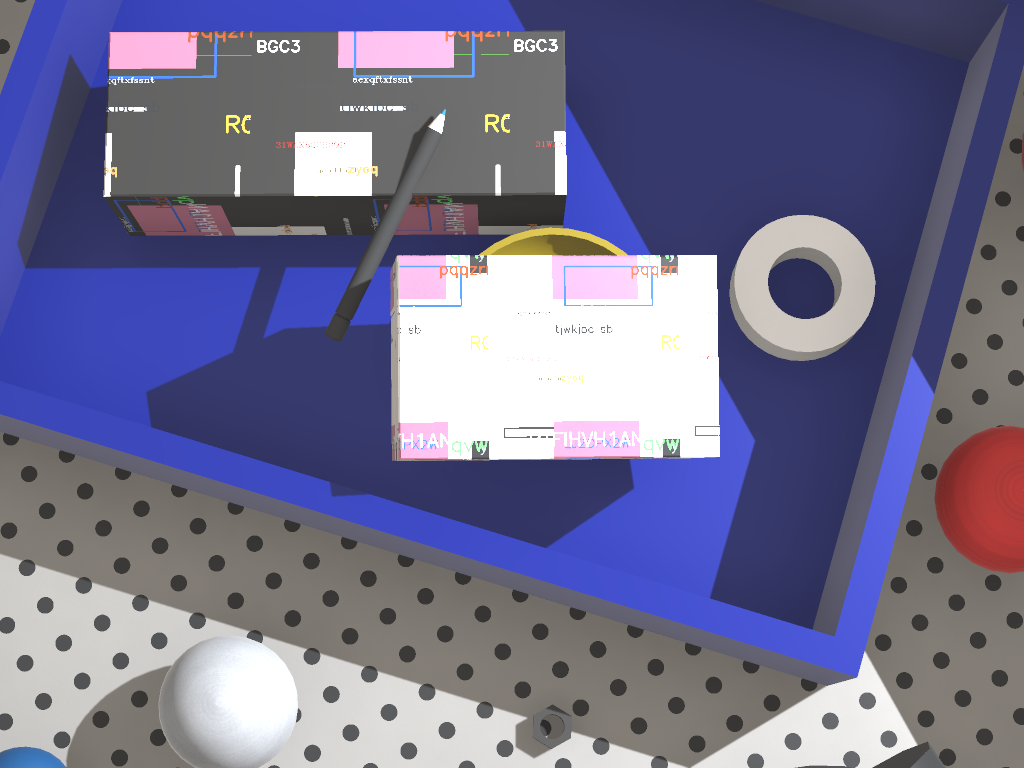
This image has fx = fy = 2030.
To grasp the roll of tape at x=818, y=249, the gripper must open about 6.1 centimetres.
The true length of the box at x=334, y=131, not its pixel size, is 19.0 centimetres.
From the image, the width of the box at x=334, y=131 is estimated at 9.0 centimetres.
